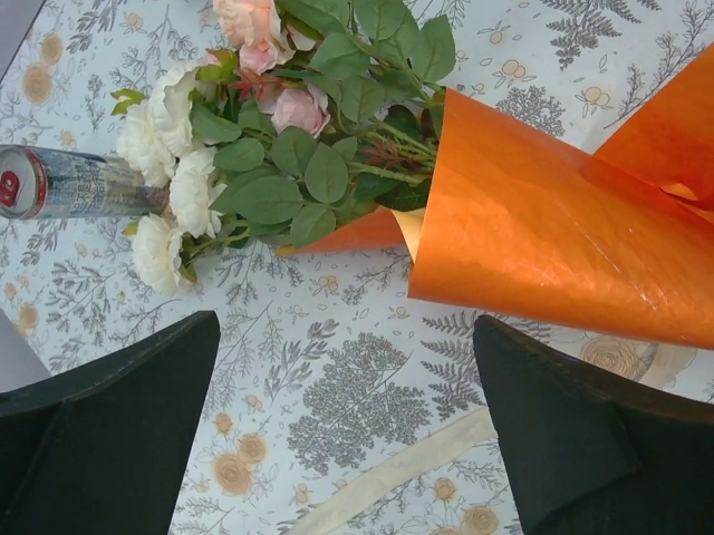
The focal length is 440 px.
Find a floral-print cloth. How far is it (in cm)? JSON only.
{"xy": [340, 370], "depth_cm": 39.2}
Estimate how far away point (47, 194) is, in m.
0.300
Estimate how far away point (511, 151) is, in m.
0.236
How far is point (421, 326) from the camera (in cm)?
36.4
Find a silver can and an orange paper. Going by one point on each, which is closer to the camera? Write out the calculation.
Silver can: at (46, 183), depth ≈ 29.8 cm
Orange paper: at (543, 231), depth ≈ 21.8 cm
Comparison: 21.8 < 29.8
Closer to the camera: orange paper
